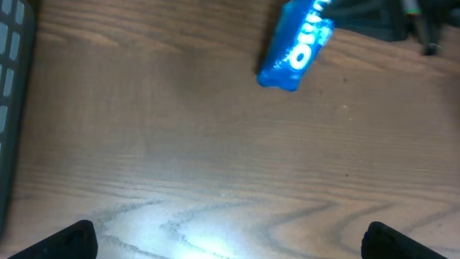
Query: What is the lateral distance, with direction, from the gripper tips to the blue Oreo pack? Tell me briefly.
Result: Best guess: 8.1 cm right.
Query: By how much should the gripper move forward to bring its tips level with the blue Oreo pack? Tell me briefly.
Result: 24.6 cm in the pointing direction.
